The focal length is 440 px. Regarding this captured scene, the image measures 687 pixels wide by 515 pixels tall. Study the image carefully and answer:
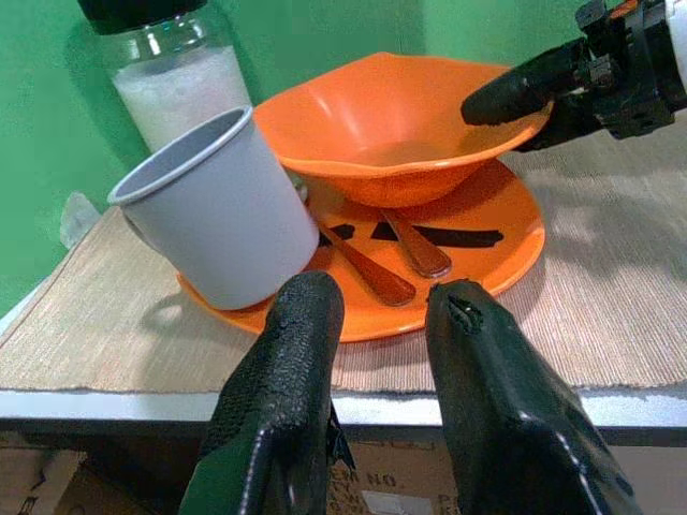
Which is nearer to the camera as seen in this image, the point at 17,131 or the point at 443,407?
the point at 443,407

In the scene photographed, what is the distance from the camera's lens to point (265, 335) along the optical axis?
0.248 ft

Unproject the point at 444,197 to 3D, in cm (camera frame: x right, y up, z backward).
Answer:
(6.6, 4.2, -29.5)

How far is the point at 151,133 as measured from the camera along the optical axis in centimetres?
37.8

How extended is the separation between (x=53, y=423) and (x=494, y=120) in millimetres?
301

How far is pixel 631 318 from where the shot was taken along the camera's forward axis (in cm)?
21.2

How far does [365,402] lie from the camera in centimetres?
20.9

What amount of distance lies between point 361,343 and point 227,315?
0.074 metres

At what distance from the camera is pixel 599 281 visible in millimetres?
231

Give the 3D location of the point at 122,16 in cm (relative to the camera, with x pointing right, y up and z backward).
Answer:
(-16.4, 17.9, -31.6)

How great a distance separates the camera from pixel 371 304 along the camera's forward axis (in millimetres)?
237

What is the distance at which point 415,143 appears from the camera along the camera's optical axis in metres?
0.350

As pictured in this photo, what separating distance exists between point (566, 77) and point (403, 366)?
16.4 centimetres

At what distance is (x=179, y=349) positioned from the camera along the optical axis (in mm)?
254

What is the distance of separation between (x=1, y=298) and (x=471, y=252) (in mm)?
327

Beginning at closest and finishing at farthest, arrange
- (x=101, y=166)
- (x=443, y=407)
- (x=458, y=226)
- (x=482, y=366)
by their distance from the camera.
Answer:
1. (x=482, y=366)
2. (x=443, y=407)
3. (x=458, y=226)
4. (x=101, y=166)

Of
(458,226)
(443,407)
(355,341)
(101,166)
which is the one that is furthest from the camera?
(101,166)

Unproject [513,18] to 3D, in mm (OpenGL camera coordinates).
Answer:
(145, 210, -376)

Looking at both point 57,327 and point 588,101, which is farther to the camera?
point 57,327

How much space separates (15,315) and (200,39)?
25.5 cm

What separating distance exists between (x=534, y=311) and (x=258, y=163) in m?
0.159

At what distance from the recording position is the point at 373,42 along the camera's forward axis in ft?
1.319

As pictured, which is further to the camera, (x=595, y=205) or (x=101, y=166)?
(x=101, y=166)
